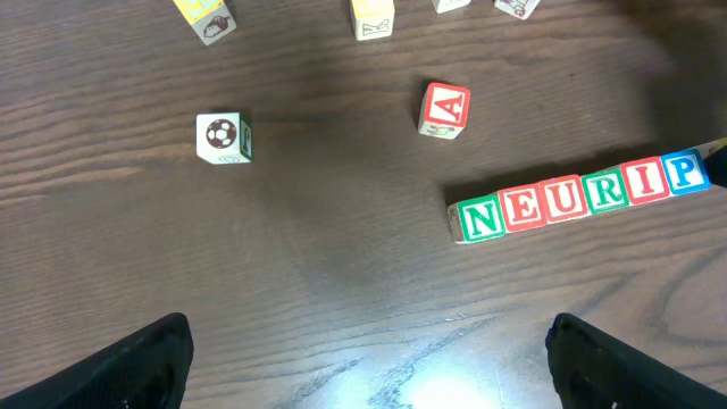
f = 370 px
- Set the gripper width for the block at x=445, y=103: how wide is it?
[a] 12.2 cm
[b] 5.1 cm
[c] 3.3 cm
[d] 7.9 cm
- [c] 3.3 cm
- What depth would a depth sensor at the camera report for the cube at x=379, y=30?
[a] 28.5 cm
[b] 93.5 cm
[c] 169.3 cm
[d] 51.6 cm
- [a] 28.5 cm
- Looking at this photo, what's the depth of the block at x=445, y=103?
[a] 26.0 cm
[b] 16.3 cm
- [a] 26.0 cm
